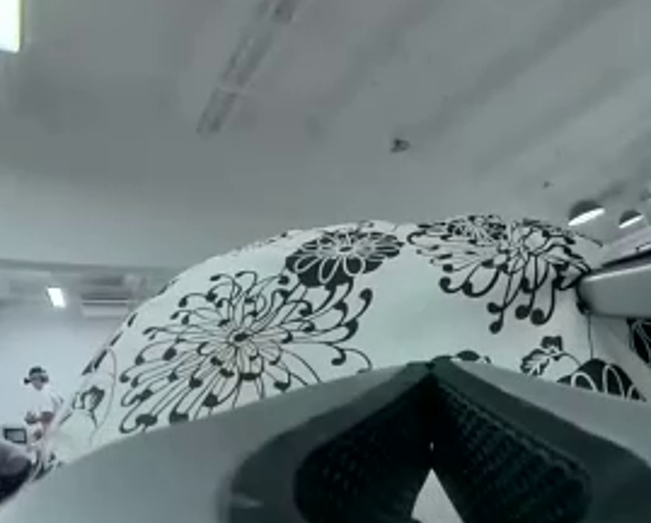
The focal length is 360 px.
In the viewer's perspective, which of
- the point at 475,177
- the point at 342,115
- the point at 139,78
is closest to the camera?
the point at 139,78

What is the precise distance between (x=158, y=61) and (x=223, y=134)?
3.046 ft

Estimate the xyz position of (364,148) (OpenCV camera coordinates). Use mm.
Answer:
(425, -1317, 4146)

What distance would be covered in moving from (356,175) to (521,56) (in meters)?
2.19

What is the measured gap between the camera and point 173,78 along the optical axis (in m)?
2.68

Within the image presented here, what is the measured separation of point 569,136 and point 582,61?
62.07 inches

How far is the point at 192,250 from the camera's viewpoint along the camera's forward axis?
294.4 centimetres

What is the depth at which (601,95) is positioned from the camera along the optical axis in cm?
334.8

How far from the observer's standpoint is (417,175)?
450.9cm

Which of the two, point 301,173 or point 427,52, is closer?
point 427,52

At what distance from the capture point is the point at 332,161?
12.744ft

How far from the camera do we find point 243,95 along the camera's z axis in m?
2.93

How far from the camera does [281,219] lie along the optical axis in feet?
11.29

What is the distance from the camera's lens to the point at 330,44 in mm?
2683

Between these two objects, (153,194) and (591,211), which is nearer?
(153,194)

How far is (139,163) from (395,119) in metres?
2.56

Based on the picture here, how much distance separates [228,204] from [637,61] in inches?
185.42

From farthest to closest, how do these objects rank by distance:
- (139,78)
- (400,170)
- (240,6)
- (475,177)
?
(475,177)
(400,170)
(139,78)
(240,6)

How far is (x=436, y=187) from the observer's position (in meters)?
4.65

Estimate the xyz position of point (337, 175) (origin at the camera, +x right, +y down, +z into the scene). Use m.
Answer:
(0.111, -0.914, 3.871)

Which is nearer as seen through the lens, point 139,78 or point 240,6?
point 240,6

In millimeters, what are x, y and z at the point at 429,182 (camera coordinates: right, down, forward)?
(1357, -1028, 4602)

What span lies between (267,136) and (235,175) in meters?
0.57
